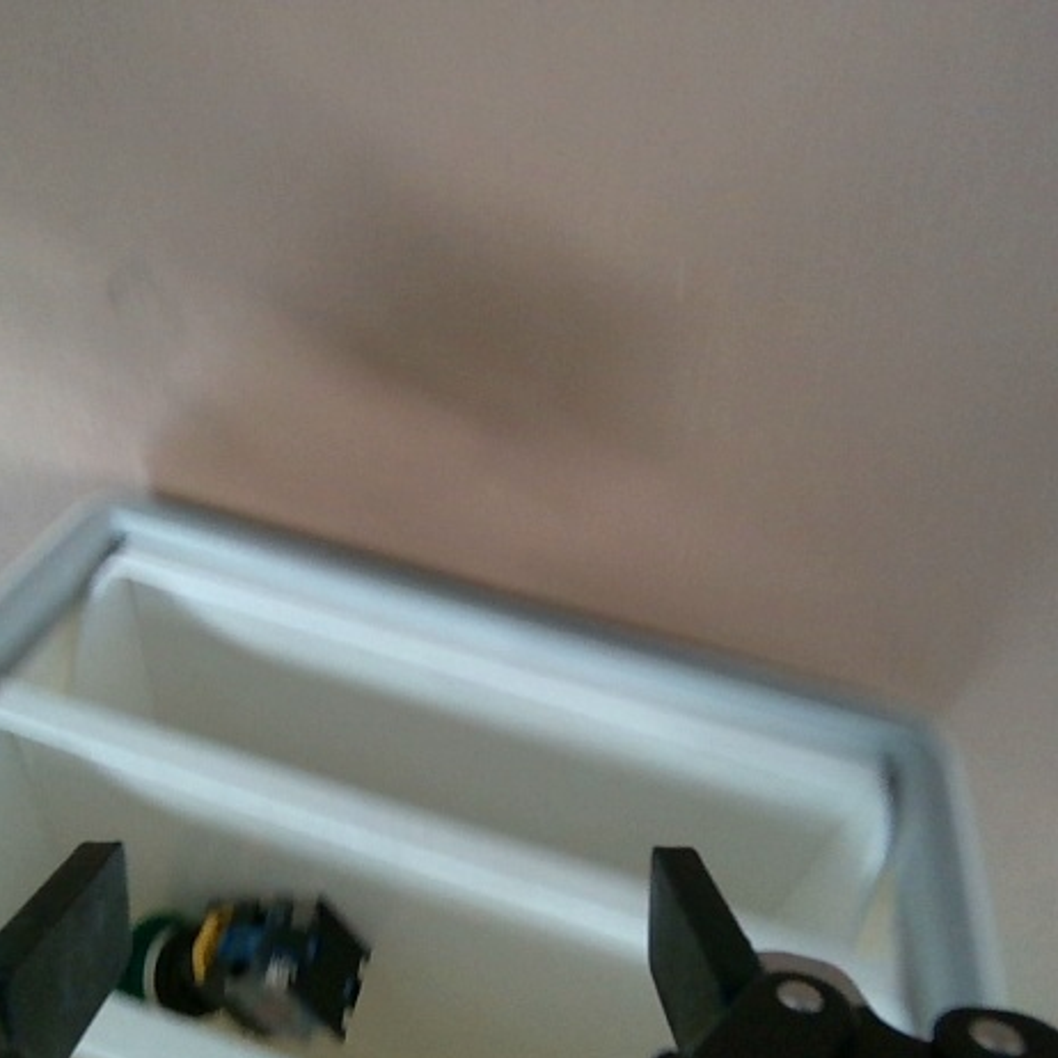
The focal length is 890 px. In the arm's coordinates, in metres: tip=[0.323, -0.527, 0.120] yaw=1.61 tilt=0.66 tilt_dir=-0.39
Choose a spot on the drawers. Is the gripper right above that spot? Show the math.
Drawers: at (461, 688)
Where the gripper would land: (542, 505)
Gap right in the picture ≈ -0.018 m
Gap up in the picture ≈ -0.062 m
Picture right, in the arm's axes = (cos(yaw), sin(yaw)) = (cos(1.61), sin(1.61)) = (-0.039, 0.999)
Picture up, in the arm's axes = (-sin(yaw), cos(yaw)) = (-0.999, -0.039)
Move = gap right * picture right + gap up * picture up = -0.018 * (-0.039, 0.999) + (-0.062) * (-0.999, -0.039) = (0.063, -0.016) m
New position = tip + move = (0.323, -0.527) + (0.063, -0.016) = (0.386, -0.543) m
Length of the move = sqrt(0.063^2 + (-0.016)^2) = 0.065 m
Lined up (within 0.02 m)? 0.065 >= 0.02, so no
